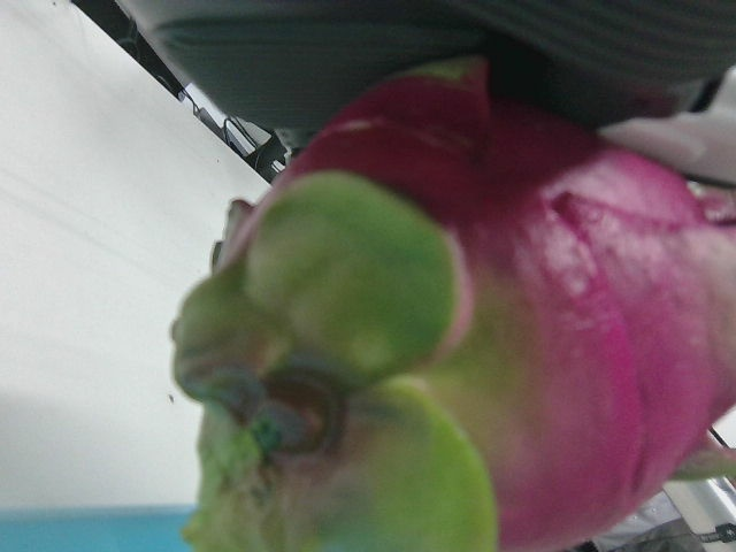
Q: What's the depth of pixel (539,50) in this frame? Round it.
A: Approximately 7 cm
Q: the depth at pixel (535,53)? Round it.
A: Approximately 7 cm
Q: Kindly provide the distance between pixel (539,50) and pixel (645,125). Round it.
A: Approximately 2 cm
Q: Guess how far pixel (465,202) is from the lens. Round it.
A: Approximately 7 cm
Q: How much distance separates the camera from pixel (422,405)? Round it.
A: Approximately 7 cm
